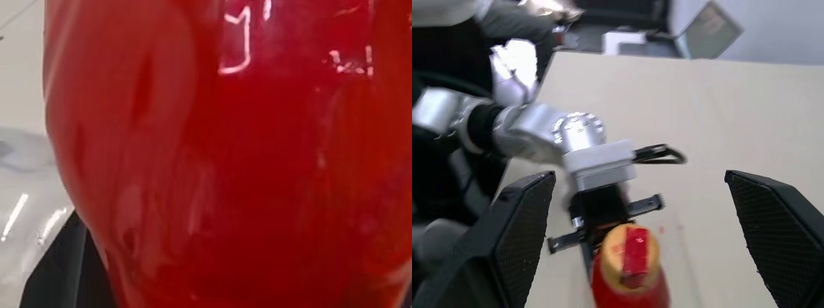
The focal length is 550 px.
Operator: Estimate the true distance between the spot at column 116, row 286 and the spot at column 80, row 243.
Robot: 0.8 cm
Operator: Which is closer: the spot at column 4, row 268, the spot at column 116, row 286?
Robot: the spot at column 116, row 286
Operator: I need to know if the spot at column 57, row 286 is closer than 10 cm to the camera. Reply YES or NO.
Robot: YES
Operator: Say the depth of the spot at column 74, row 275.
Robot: 6.5 cm
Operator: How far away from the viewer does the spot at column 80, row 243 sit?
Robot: 6.9 cm
